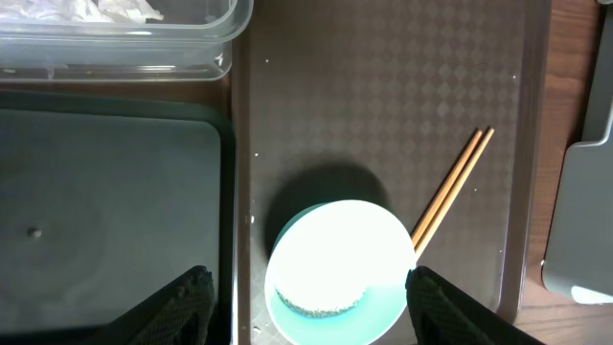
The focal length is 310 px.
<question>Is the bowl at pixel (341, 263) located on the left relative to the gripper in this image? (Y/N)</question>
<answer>N</answer>
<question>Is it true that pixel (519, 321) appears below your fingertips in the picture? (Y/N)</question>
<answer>Y.</answer>
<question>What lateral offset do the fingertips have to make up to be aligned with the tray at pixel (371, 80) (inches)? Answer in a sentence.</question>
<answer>For the fingers to line up with the tray at pixel (371, 80), the hand should shift 2.2 in to the right.</answer>
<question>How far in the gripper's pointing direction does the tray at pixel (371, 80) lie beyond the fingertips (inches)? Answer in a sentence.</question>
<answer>The tray at pixel (371, 80) lies ahead of the gripper tips, along the gripper axis, by 8.2 in.</answer>
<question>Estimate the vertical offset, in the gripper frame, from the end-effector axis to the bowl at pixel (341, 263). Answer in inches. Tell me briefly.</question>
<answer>Move 4.7 in down.</answer>
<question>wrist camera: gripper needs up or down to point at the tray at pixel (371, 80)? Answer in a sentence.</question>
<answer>Aiming the end effector at the tray at pixel (371, 80) requires, in the camera image, a move up.</answer>
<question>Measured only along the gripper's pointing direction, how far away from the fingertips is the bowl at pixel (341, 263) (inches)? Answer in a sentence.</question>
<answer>Depth-wise, along the approach, the bowl at pixel (341, 263) lies in front of the fingers by 5.5 in.</answer>
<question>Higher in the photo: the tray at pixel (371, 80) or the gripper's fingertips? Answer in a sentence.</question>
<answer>The tray at pixel (371, 80) is higher in the photo.</answer>
